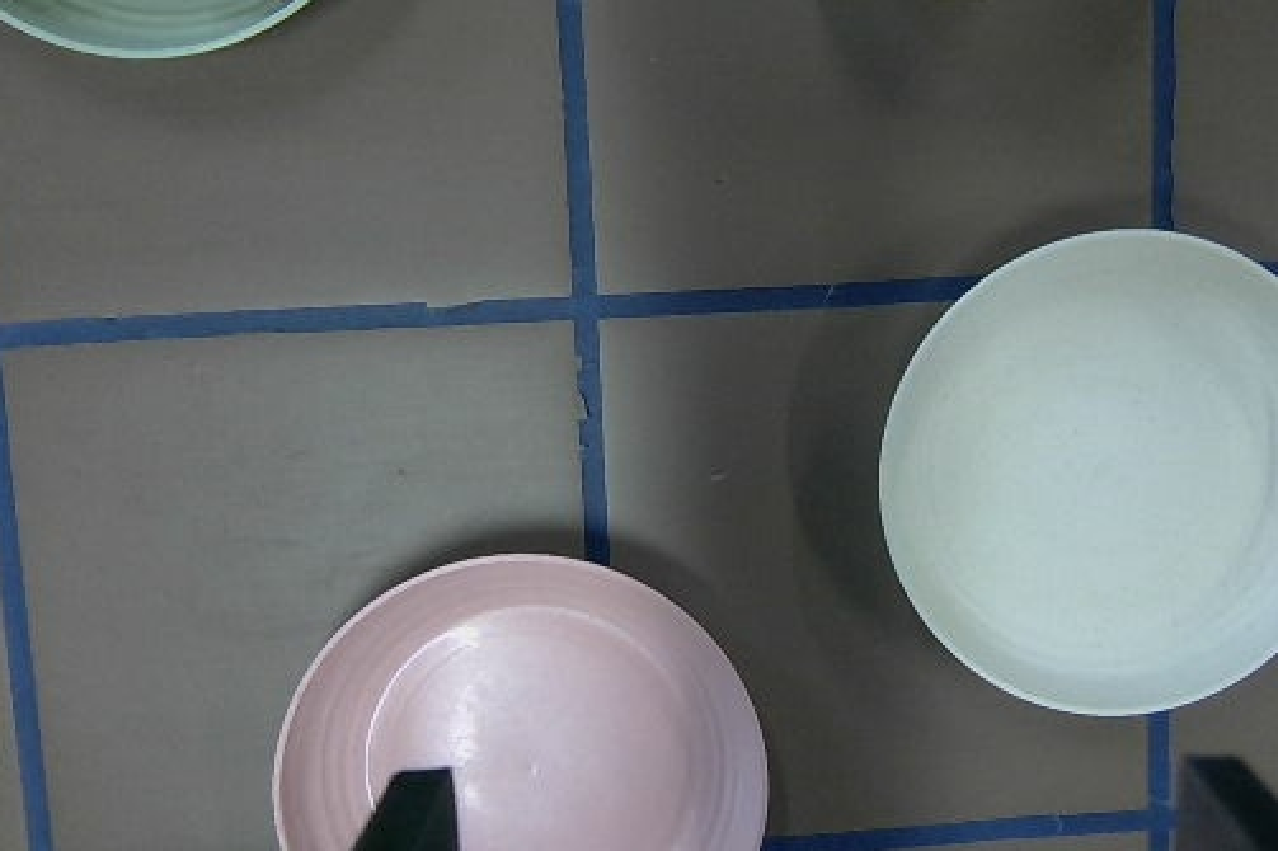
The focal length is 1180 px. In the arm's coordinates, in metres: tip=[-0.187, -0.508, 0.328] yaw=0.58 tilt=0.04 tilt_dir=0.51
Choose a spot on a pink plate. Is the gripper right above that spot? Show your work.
Pink plate: at (522, 755)
Where the gripper would land: (712, 415)
Gap right in the image ≈ -0.085 m
Gap up in the image ≈ -0.148 m
Image right, in the arm's axes = (cos(yaw), sin(yaw)) = (cos(0.58), sin(0.58)) = (0.836, 0.548)
Image up, in the arm's axes = (-sin(yaw), cos(yaw)) = (-0.548, 0.836)
Move = gap right × image right + gap up × image up = -0.085 × (0.836, 0.548) + (-0.148) × (-0.548, 0.836) = (0.010, -0.170) m
Goal = tip + move = (-0.187, -0.508) + (0.010, -0.170) = (-0.177, -0.678) m
Distance to move = √(0.010² + (-0.170)²) = 0.170 m
Lined up (within 0.02 m)? 0.170 ≥ 0.02, so no
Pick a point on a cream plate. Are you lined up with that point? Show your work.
Cream plate: at (1121, 471)
Where the gripper would land: (712, 415)
Gap right in the image ≈ 0.175 m
Gap up in the image ≈ -0.026 m
Image right, in the arm's axes = (cos(yaw), sin(yaw)) = (cos(0.58), sin(0.58)) = (0.836, 0.548)
Image up, in the arm's axes = (-sin(yaw), cos(yaw)) = (-0.548, 0.836)
Move = gap right × image right + gap up × image up = 0.175 × (0.836, 0.548) + (-0.026) × (-0.548, 0.836) = (0.161, 0.074) m
Goal = tip + move = (-0.187, -0.508) + (0.161, 0.074) = (-0.026, -0.434) m
Distance to move = √(0.161² + 0.074²) = 0.177 m
Lined up (within 0.02 m)? 0.177 ≥ 0.02, so no
